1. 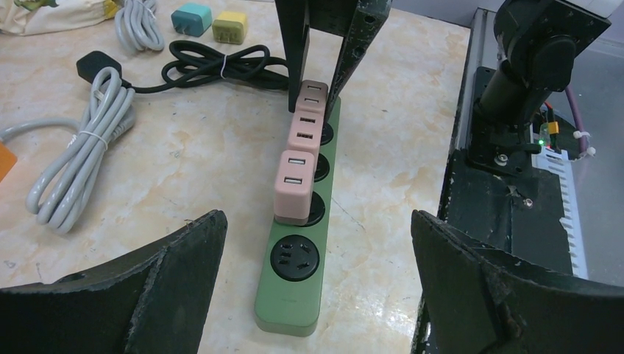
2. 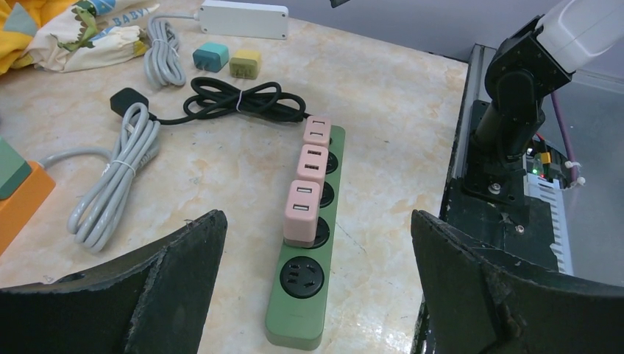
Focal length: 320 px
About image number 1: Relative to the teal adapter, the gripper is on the right.
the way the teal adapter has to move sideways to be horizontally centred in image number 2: right.
